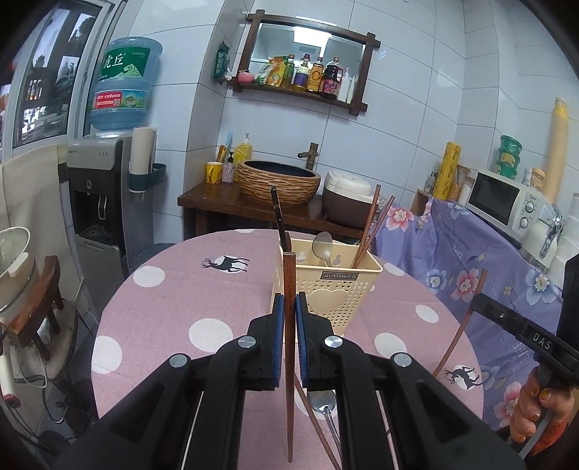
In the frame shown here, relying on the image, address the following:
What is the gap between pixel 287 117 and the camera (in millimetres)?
1090

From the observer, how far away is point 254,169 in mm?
829

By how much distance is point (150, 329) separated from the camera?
282 mm

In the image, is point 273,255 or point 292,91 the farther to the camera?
point 292,91

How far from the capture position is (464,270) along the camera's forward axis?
0.747m

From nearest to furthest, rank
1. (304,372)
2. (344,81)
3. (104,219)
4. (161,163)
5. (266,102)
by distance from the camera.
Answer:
(304,372), (104,219), (161,163), (344,81), (266,102)

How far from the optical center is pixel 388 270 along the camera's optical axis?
617 millimetres

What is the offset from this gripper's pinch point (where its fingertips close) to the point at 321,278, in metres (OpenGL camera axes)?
(0.040, -0.010, -0.145)

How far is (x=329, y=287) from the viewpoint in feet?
0.938

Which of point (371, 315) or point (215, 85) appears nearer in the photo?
point (371, 315)

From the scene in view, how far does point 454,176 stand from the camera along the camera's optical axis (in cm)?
100.9

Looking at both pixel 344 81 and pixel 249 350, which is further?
pixel 344 81

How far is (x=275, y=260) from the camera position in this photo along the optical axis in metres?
0.552

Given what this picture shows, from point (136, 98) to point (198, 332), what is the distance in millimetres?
821

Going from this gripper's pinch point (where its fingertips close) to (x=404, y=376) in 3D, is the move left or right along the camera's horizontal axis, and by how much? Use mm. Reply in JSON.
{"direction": "right", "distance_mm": 36}

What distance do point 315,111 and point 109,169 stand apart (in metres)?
1.037

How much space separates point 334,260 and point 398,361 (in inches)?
11.41

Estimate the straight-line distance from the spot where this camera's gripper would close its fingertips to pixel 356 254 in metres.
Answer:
0.241

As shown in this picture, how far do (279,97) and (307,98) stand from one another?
6.13 inches

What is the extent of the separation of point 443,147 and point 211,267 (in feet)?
5.038

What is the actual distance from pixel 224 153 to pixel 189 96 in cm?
43.5

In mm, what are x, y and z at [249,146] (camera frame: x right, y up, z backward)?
(-221, 521, -1107)

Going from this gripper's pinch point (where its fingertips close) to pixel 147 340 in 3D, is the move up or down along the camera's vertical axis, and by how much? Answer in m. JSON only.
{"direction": "down", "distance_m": 0.114}

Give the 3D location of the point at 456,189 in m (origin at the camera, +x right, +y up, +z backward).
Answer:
(0.973, 0.314, -1.008)

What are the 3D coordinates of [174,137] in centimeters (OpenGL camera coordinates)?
(-48.1, 43.7, -76.1)

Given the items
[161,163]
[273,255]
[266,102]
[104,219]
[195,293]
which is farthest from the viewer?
[266,102]

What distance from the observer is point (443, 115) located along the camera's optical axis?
1020 mm
